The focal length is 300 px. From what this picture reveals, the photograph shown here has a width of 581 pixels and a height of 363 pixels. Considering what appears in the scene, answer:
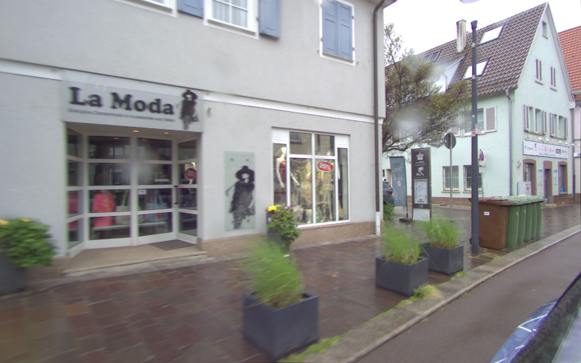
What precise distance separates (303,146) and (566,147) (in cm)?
1893

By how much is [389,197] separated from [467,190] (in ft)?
23.2

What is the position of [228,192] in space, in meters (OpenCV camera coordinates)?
(-1.13, 0.27, 5.87)

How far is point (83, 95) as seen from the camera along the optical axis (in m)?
4.60

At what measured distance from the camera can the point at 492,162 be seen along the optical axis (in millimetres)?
16356

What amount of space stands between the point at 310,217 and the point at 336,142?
6.22 feet

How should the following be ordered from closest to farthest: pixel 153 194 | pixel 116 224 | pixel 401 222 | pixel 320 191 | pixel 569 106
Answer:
pixel 116 224 < pixel 153 194 < pixel 320 191 < pixel 401 222 < pixel 569 106

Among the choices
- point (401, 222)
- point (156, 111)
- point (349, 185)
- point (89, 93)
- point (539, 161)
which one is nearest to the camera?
point (89, 93)

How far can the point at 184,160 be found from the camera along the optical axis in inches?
255

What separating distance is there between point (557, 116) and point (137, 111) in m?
23.3

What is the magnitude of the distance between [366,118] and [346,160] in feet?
3.94

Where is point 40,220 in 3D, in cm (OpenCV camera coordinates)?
(-355, 59, 433)

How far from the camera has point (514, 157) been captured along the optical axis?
1539cm

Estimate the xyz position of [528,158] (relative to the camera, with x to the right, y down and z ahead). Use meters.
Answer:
(12.78, -1.01, 15.90)

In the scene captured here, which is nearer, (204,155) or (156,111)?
(156,111)

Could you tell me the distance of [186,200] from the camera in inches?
285

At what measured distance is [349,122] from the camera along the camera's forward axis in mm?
7604

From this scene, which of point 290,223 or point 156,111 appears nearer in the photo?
point 156,111

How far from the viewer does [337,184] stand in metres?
7.86

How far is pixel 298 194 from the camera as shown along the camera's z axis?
742 cm

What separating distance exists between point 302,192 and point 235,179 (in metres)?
2.33

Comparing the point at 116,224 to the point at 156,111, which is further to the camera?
the point at 116,224

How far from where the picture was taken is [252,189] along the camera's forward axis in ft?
20.1
